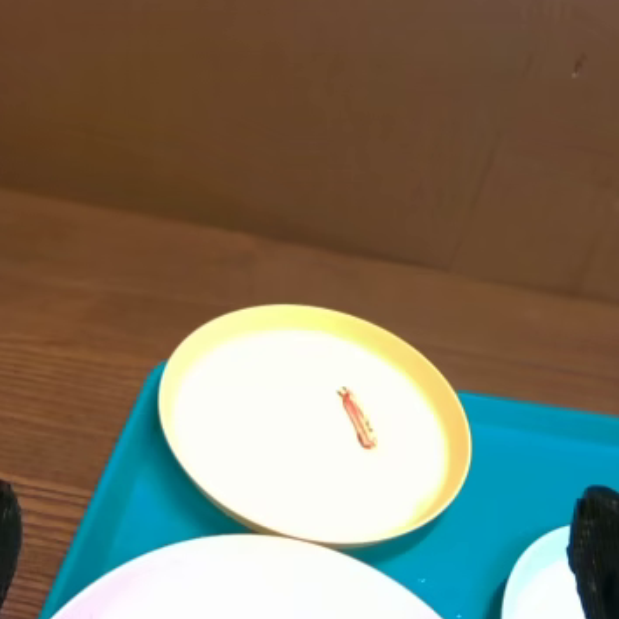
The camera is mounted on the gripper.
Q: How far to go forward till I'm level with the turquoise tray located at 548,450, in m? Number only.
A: 0.230
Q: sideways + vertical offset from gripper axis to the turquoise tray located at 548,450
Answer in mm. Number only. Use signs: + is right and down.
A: (170, 179)
